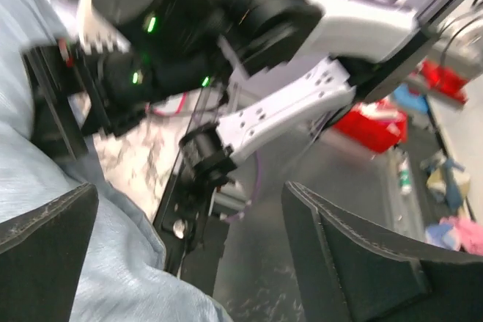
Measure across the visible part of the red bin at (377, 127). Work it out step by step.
Real span ≈ 13.1 cm
Edge pixels: (359, 143), (394, 105)
Span in the image = √((394 - 359)² + (143 - 105)²) = 52 px
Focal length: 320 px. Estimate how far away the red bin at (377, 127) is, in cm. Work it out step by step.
Depth = focal length · real span / span in the image = 320 · 13.1 / 52 = 80.6 cm
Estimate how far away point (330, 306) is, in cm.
9.6
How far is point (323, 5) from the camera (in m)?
0.277
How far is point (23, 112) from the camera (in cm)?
25.7
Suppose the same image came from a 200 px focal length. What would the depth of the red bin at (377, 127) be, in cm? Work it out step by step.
Depth = focal length · real span / span in the image = 200 · 13.1 / 52 = 50.4 cm
